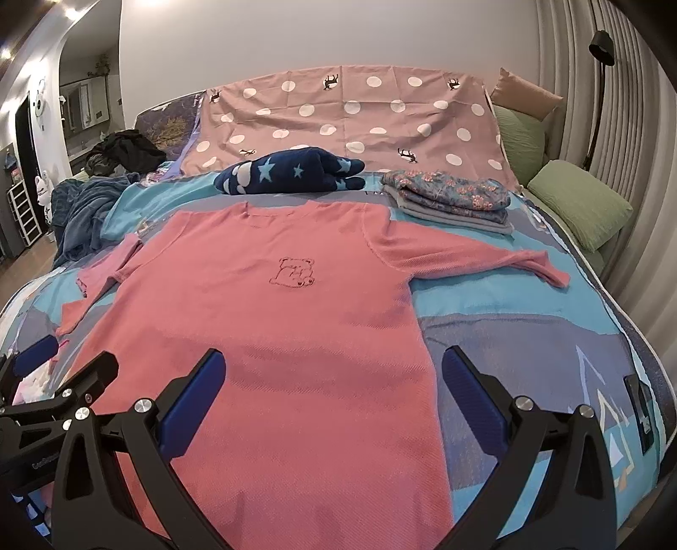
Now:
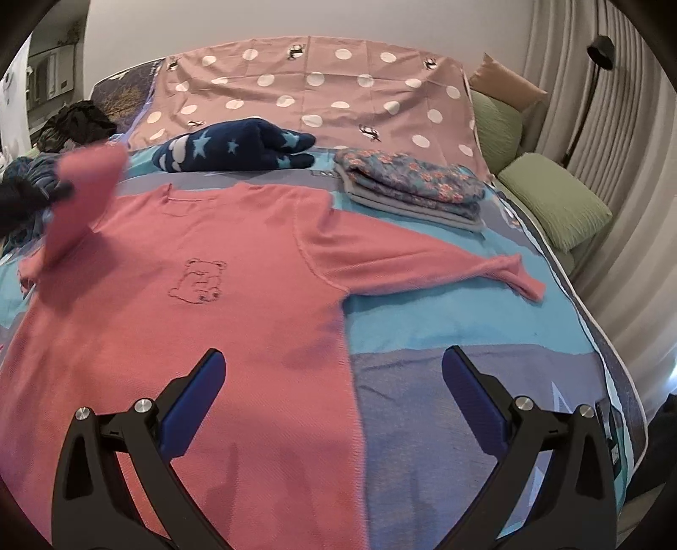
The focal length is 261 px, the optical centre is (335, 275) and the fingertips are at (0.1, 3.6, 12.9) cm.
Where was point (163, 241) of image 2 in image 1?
[253, 245]
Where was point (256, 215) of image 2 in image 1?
[330, 225]
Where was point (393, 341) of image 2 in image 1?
[447, 308]
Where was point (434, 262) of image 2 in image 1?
[473, 255]
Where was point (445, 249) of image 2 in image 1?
[481, 246]
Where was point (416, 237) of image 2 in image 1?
[458, 238]
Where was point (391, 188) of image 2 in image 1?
[434, 201]
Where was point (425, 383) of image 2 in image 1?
[474, 337]
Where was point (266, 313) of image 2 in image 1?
[352, 291]
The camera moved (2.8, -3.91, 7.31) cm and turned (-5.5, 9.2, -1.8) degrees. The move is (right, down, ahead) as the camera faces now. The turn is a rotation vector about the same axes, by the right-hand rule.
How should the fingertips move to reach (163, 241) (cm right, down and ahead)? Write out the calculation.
Match in image 1: (253, 245)
Lens distortion: too large to triangulate
Estimated depth ≈ 24.2 cm
Right of the camera ≈ -19.1 cm
Down from the camera ≈ -3.8 cm
From the fingertips = (right, down, depth) − fingertips = (-19.1, -3.8, 24.2) − (0.1, 3.6, 12.9) = (-19.2, -7.4, 11.3) cm
Between the fingers? no
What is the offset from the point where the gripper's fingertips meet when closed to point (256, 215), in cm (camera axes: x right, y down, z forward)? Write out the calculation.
Match in image 1: (330, 225)
Lens distortion: too large to triangulate
Estimated depth ≈ 28.7 cm
Right of the camera ≈ -9.1 cm
Down from the camera ≈ -7.0 cm
From the fingertips = (right, down, depth) − fingertips = (-9.1, -7.0, 28.7) − (0.1, 3.6, 12.9) = (-9.2, -10.6, 15.8) cm
Between the fingers? no
